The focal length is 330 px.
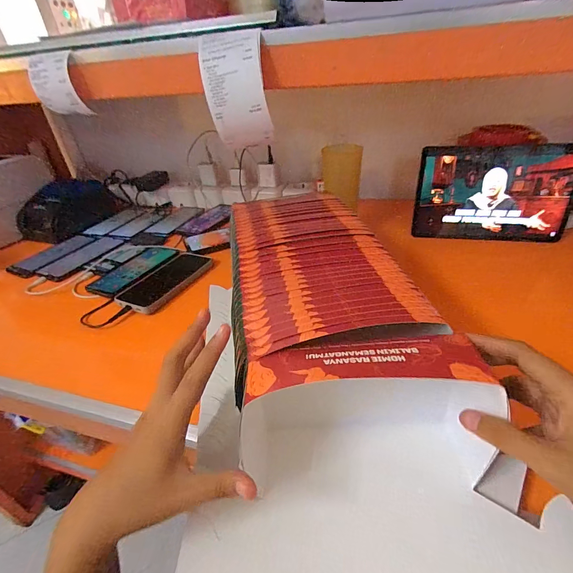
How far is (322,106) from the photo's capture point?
30.93 inches

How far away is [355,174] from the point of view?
61.1 cm

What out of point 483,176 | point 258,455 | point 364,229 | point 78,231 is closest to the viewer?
point 258,455

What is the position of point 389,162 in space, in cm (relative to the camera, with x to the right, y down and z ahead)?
(26.1, -31.4, 83.8)

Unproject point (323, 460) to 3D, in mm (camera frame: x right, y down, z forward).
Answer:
(34, 162, 306)

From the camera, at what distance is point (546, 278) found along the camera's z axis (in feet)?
2.155

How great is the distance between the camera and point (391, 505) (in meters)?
0.277

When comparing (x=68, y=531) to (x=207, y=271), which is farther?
(x=207, y=271)

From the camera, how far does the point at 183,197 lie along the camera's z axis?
895 mm

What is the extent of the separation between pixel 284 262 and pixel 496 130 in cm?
50.8

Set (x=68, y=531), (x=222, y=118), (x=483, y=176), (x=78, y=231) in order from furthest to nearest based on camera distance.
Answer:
1. (x=78, y=231)
2. (x=483, y=176)
3. (x=222, y=118)
4. (x=68, y=531)

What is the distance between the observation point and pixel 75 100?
20.43 inches

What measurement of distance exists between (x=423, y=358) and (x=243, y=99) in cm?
39.1

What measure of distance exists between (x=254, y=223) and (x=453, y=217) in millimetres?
389

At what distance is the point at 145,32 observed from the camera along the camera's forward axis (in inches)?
19.06

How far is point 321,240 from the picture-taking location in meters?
0.395

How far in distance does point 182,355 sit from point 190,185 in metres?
0.712

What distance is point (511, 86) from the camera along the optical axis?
682 mm

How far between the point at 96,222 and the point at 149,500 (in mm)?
786

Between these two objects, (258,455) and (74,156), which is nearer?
(258,455)

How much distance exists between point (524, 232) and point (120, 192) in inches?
37.73

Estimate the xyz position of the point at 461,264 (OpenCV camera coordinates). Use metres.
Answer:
(0.401, -0.051, 0.756)

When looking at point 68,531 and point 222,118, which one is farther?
point 222,118
